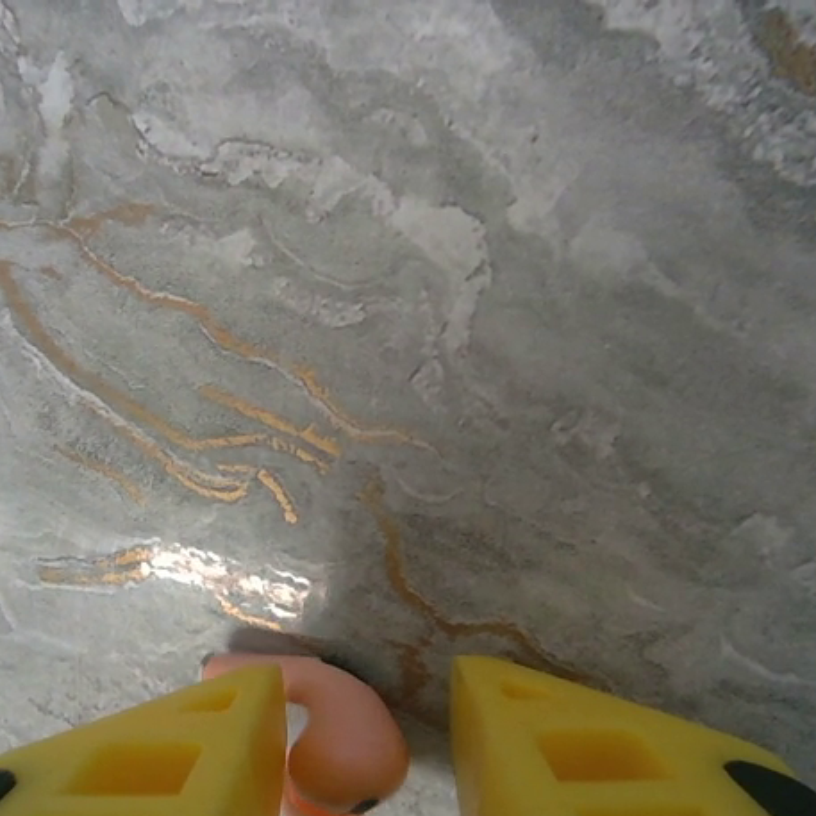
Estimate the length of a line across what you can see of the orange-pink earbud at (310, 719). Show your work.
True size ≈ 2.4 cm
Edge pixels: (273, 654), (364, 812)
Apparent size = sqrt((364 - 273)^2 + (812 - 654)^2) = 182 px
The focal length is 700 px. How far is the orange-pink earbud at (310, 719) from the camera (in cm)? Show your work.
Depth = focal length * true size / apparent size = 700 * 2.4 / 182 = 9.2 cm
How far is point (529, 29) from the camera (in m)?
0.078
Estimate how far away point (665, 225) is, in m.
0.077
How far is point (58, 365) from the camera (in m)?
0.107
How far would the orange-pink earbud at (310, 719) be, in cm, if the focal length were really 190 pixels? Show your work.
Depth = focal length * true size / apparent size = 190 * 2.4 / 182 = 2.5 cm
